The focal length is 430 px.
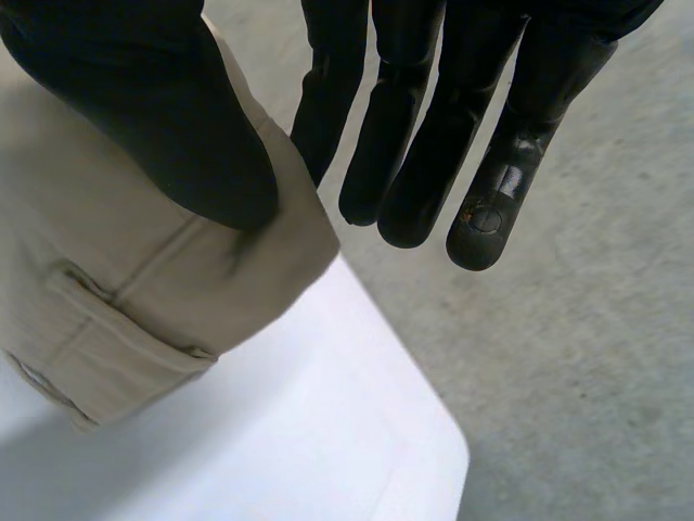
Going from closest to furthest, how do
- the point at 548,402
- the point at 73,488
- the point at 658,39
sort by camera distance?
the point at 73,488, the point at 658,39, the point at 548,402

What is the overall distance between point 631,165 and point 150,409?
0.645 m

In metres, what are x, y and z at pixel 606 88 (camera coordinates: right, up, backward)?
(0.354, 0.226, -0.568)

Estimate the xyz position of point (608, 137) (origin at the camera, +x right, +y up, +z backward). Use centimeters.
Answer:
(36.3, 16.3, -57.8)

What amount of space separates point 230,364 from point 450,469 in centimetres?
41.6

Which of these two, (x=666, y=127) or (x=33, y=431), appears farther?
(x=666, y=127)

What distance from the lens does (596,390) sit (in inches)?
25.57

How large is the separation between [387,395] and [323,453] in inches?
7.23

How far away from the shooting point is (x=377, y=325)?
735 millimetres

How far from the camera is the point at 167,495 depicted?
32.6cm

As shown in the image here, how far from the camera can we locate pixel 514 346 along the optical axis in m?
0.688

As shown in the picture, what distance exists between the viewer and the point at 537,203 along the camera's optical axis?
24.85 inches

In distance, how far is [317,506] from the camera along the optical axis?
42.5 cm

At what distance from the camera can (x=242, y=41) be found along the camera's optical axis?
30.46 inches

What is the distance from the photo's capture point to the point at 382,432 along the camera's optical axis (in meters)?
0.569

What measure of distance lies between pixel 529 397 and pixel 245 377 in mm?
488

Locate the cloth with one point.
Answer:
[140,283]

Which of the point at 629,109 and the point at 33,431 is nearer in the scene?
the point at 33,431
